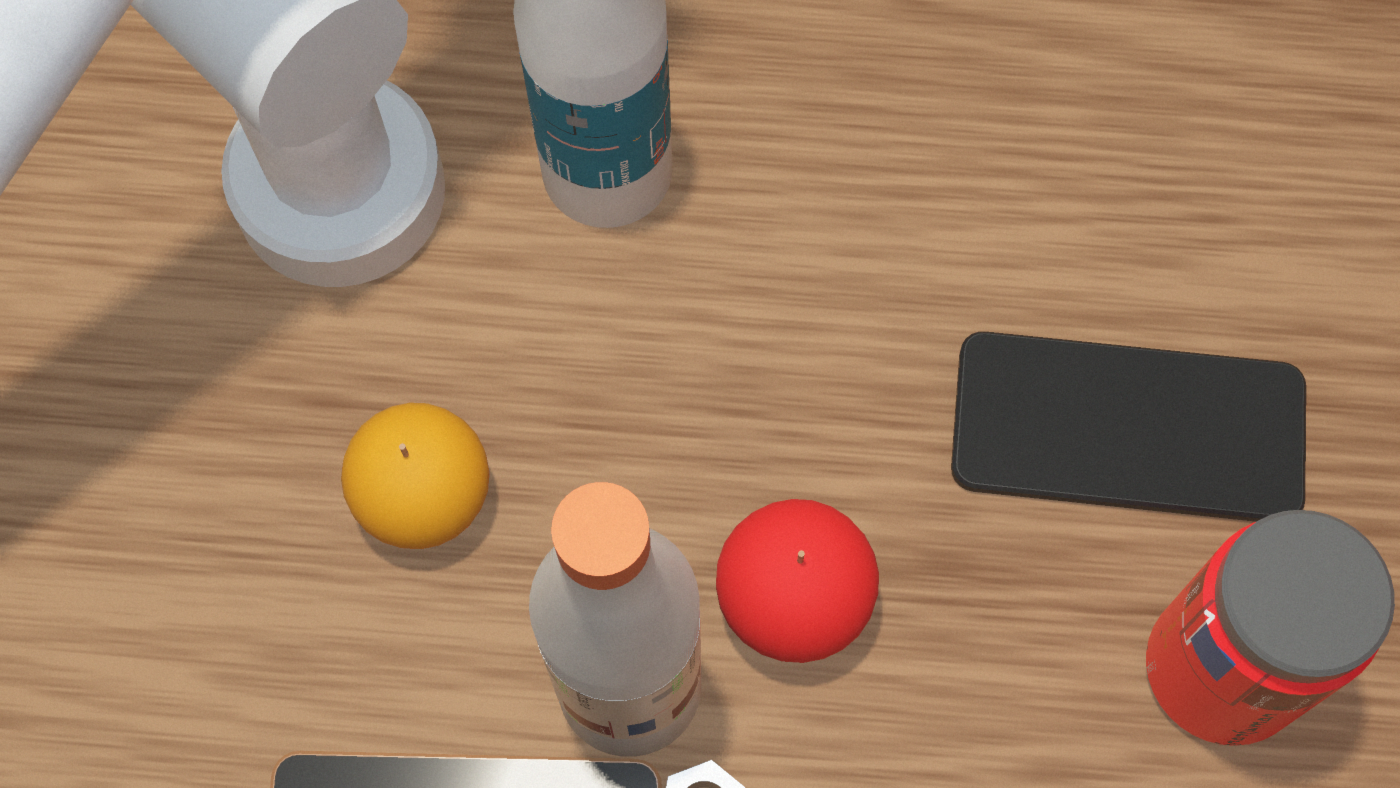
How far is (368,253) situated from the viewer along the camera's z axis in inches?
34.03

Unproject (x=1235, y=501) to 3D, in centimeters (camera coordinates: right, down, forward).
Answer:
(22.8, 4.6, 84.7)

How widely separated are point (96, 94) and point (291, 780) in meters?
0.339

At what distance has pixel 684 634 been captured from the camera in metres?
0.690

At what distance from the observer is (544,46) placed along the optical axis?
768 millimetres

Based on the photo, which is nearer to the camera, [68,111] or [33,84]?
[33,84]

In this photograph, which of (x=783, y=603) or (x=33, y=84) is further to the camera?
(x=783, y=603)

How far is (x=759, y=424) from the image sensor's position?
86.9 cm

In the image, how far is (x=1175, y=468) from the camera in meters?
0.852

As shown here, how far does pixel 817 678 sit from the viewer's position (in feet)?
2.724

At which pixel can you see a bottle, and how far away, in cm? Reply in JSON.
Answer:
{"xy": [617, 623], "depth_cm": 66.0}

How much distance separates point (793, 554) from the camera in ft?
2.576

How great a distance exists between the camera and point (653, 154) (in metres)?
0.857

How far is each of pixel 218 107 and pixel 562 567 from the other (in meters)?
0.397

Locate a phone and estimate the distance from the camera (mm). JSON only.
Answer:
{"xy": [1129, 427], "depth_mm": 859}

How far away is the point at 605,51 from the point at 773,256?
0.165m

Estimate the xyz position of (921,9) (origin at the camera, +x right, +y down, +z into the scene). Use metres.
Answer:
(0.104, -0.181, 0.940)

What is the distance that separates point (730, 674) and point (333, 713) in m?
0.166

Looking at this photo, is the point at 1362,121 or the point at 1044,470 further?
the point at 1362,121
